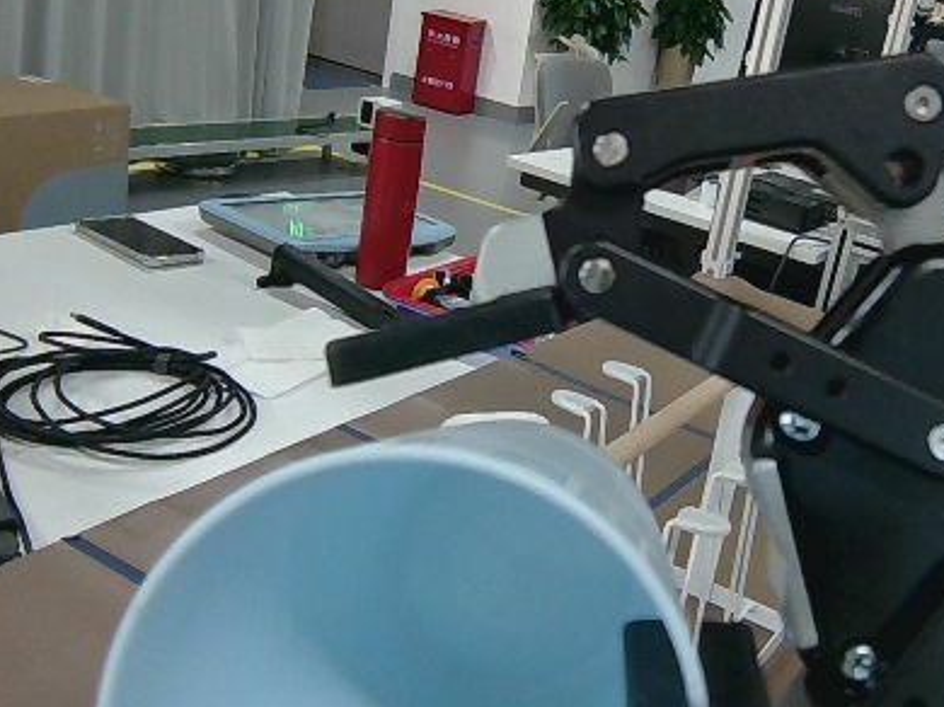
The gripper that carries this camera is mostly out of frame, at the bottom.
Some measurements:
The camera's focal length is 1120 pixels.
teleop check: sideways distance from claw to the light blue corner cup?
Should be 2.1 inches left.
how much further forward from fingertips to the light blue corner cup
Estimated 1.7 inches.
